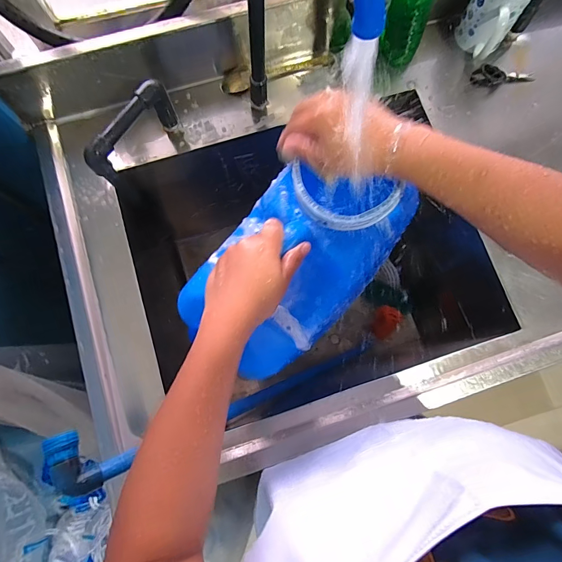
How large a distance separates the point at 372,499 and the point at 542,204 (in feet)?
0.87

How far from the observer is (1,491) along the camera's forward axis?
17.83 inches

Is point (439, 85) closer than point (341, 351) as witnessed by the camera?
Yes

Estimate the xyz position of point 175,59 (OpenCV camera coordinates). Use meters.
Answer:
(-0.175, -0.369, 0.573)

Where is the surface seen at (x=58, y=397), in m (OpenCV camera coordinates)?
(-0.327, 0.172, 0.506)

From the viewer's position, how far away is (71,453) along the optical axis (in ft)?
1.22

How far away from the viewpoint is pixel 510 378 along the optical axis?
0.50m

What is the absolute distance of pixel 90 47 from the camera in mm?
534

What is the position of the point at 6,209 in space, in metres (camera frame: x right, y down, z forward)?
(-0.507, -0.131, 0.637)

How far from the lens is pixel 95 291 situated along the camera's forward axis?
504 millimetres

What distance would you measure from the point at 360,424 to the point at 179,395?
292 mm

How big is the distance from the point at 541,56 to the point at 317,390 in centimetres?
80.5

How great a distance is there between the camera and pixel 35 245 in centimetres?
68.3

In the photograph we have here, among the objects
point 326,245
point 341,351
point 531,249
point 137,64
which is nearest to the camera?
point 531,249

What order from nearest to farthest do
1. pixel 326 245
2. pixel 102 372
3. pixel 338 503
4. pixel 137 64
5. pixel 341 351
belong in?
1. pixel 338 503
2. pixel 326 245
3. pixel 102 372
4. pixel 137 64
5. pixel 341 351

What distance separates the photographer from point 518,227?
0.29 meters

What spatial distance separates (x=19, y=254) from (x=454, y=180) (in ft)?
2.41

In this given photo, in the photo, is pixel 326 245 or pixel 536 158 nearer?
pixel 326 245

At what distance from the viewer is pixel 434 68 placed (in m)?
0.60

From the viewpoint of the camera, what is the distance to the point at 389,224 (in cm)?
39.8

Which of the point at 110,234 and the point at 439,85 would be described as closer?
the point at 110,234

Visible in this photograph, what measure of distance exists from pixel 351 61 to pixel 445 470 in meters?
0.29

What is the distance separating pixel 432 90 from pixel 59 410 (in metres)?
0.79
